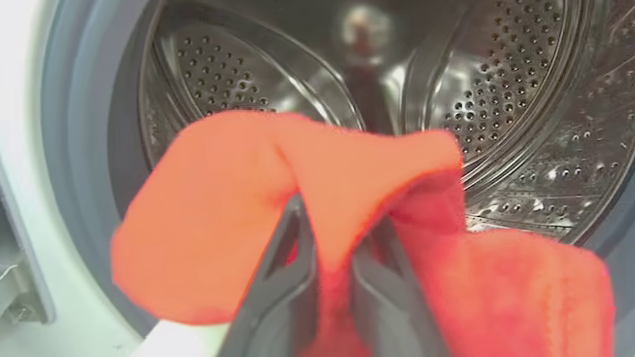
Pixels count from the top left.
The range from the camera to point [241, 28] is 58.4 centimeters.
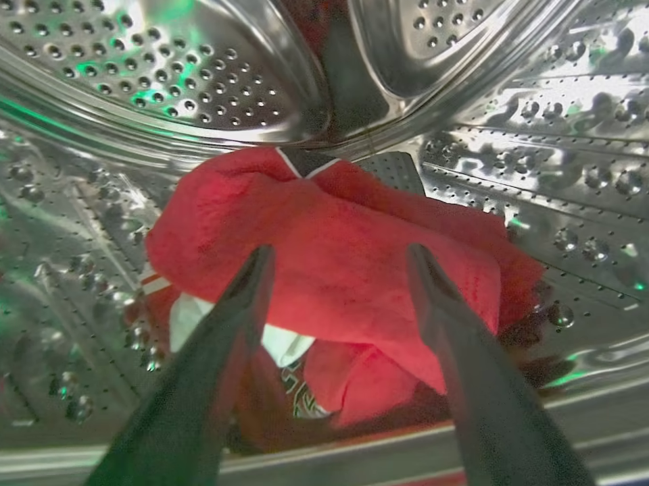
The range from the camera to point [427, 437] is 12.6 centimeters.
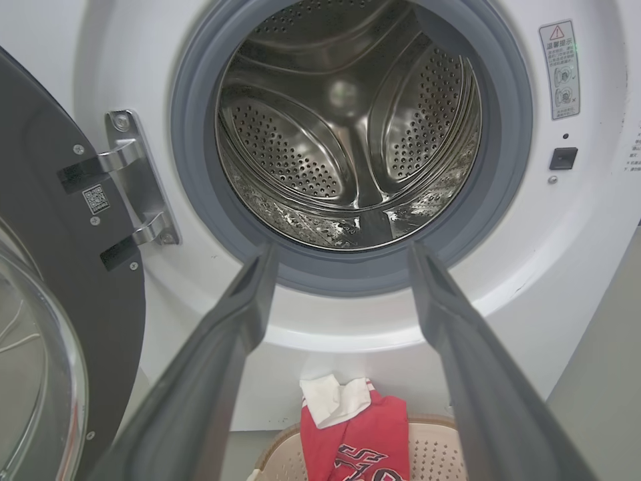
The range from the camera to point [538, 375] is 46.4 centimeters.
